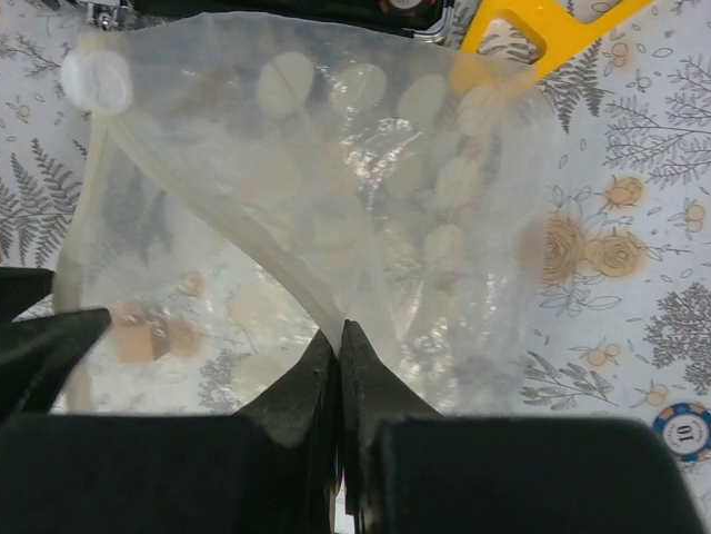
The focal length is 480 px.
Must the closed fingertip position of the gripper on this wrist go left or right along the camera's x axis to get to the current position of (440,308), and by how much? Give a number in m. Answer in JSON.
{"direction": "right", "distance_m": 0.059}

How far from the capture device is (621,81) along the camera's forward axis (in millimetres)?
290

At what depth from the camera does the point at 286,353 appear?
0.327 metres

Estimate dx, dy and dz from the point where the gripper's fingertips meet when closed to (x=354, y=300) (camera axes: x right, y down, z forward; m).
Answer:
(0.004, 0.002, 0.165)

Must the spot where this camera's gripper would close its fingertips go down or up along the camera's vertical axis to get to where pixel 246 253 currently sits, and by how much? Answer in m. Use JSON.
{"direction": "up", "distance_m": 0.029}

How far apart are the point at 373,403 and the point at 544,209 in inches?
9.94

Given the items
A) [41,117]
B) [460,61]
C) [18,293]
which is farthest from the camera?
[41,117]

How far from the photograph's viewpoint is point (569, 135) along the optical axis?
0.972 ft

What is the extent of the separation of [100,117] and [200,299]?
13.7 cm

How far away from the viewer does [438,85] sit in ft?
0.947

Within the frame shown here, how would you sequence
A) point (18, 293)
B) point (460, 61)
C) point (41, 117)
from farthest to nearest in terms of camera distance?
point (41, 117) → point (460, 61) → point (18, 293)

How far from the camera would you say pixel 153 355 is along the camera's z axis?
31.4 centimetres

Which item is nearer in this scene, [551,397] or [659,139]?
[659,139]

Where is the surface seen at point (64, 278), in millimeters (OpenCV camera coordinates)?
(-198, 8, 320)

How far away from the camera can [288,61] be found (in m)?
0.294

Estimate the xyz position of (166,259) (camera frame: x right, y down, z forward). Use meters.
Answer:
(-0.129, -0.005, 0.323)

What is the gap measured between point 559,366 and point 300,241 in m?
0.188

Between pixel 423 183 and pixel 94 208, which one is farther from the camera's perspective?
pixel 94 208

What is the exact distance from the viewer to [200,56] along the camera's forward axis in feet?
0.969

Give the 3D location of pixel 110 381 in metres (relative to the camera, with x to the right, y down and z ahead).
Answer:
(-0.177, 0.082, 0.340)

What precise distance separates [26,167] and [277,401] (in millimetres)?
330

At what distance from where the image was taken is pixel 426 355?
1.036 ft

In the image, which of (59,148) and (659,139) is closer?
(659,139)

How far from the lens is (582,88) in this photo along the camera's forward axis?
0.292m

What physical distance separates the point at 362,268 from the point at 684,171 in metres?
0.205

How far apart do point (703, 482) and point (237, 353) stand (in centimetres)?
32.5

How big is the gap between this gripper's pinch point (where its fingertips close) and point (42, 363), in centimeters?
12.9
